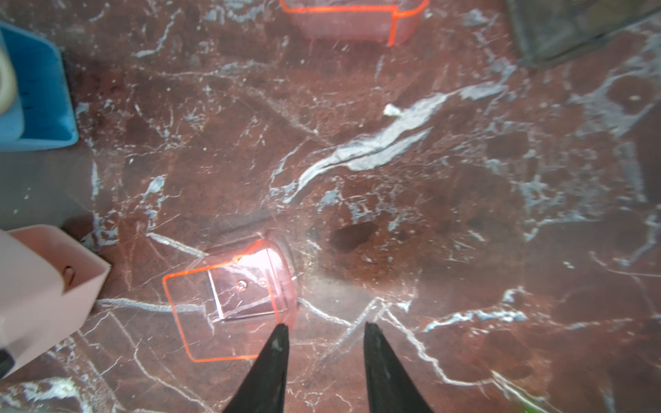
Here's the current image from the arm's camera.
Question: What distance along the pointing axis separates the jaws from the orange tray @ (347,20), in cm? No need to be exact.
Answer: 9 centimeters forward.

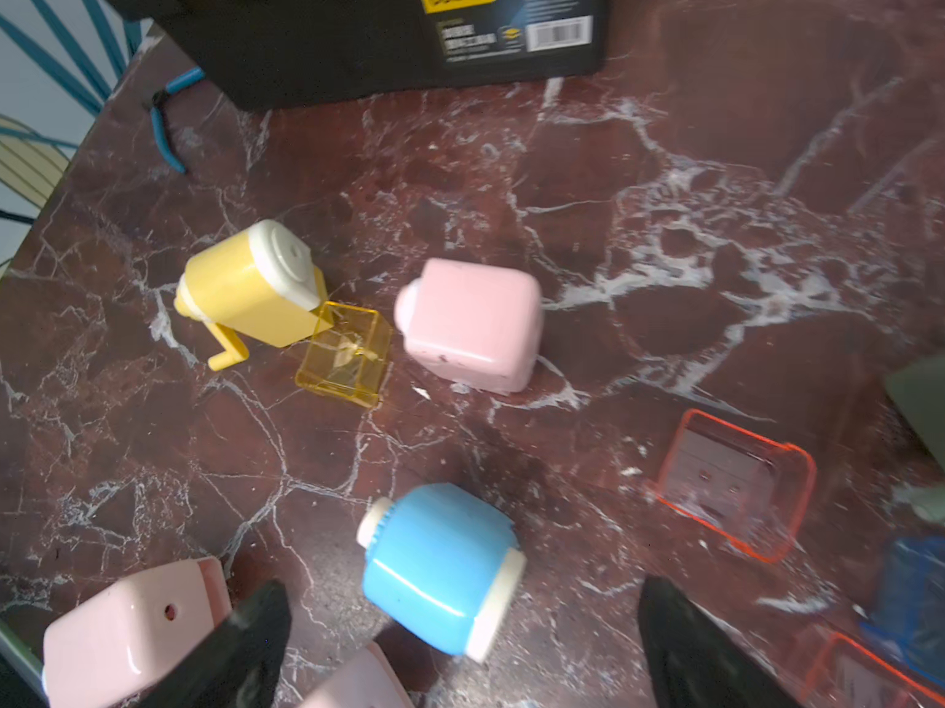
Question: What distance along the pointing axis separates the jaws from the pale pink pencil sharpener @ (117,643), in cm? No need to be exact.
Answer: 7 centimeters forward.

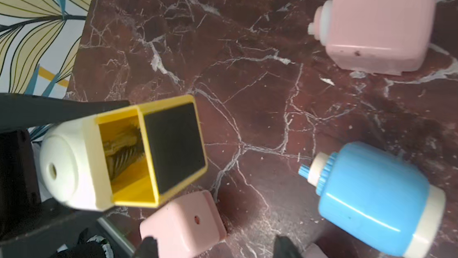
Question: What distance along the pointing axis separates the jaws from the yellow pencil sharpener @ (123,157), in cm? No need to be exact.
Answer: 8 centimeters forward.

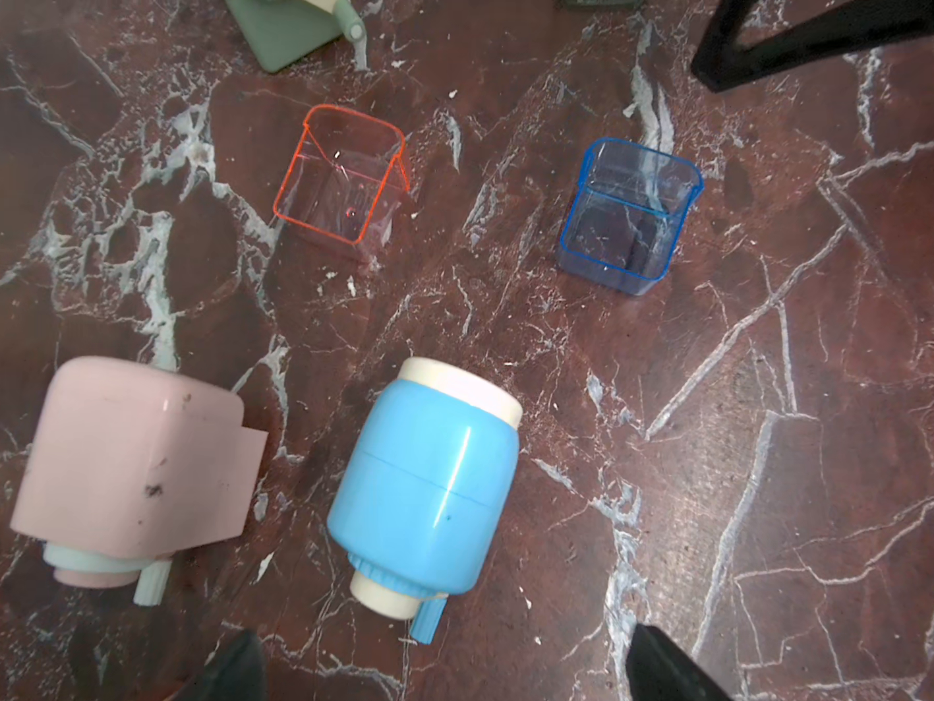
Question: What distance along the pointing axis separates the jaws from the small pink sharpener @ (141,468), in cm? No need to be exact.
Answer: 7 centimeters forward.

